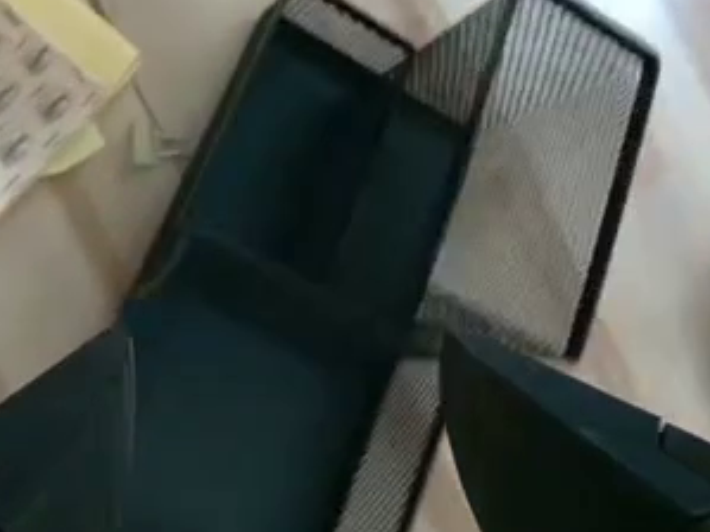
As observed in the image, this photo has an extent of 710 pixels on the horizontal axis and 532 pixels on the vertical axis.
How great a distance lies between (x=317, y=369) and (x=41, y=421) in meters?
0.222

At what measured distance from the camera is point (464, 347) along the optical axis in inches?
4.07

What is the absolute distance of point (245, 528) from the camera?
274 millimetres

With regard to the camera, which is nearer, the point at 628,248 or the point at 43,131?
the point at 43,131

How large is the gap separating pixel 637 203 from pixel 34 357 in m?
0.278

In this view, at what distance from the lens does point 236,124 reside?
28.5 cm

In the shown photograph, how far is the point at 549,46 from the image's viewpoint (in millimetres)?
234

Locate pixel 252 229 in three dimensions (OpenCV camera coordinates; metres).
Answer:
(-0.039, -0.014, 0.285)

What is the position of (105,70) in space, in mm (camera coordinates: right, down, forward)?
(-84, -66, 249)

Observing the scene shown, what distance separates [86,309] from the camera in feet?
0.842

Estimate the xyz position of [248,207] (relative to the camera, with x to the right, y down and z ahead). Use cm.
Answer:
(-4.0, -2.2, 28.4)

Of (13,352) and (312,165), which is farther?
(312,165)

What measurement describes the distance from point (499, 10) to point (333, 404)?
0.149 m

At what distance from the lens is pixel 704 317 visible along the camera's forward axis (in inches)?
15.47

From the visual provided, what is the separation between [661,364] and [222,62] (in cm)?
23.9

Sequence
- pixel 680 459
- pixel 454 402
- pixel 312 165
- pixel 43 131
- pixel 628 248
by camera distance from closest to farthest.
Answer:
pixel 680 459 → pixel 454 402 → pixel 43 131 → pixel 312 165 → pixel 628 248

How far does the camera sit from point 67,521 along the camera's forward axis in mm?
69

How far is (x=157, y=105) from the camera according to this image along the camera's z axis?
0.276 metres

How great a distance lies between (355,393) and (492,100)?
0.415 feet

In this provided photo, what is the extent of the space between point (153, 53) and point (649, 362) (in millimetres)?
257

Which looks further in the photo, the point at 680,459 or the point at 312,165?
the point at 312,165

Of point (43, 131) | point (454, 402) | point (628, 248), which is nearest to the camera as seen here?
point (454, 402)

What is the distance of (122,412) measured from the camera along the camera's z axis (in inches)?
3.51
